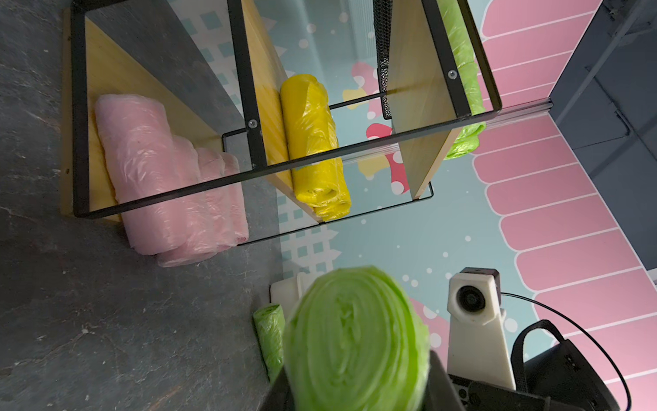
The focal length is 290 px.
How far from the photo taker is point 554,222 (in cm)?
77.6

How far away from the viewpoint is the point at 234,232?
1.442ft

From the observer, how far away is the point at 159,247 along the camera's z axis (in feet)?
1.003

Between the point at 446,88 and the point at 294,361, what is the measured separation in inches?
8.74

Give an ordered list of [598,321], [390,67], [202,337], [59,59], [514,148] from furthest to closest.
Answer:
[514,148]
[598,321]
[390,67]
[202,337]
[59,59]

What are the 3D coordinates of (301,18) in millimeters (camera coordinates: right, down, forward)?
(-51, -356, 606)

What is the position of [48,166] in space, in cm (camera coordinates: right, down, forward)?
(-22.7, -3.0, 26.4)

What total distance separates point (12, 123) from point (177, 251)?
156 millimetres

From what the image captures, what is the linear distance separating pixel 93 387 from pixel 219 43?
58.6cm

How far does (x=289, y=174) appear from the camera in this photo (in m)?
0.318

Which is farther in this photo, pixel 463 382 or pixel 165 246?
pixel 165 246

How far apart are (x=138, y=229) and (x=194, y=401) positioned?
20.7 centimetres

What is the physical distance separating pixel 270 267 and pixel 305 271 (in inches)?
7.00

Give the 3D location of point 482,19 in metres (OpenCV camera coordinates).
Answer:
(0.372, -0.418, 0.668)

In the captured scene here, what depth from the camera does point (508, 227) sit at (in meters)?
0.798

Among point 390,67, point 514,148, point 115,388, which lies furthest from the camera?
point 514,148

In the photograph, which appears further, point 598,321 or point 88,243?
point 598,321

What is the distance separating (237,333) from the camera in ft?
1.635

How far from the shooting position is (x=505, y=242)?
784 mm

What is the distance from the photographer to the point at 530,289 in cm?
72.4

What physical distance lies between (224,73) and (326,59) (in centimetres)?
23.3

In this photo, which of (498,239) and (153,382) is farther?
(498,239)

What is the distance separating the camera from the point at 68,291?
25.5 centimetres
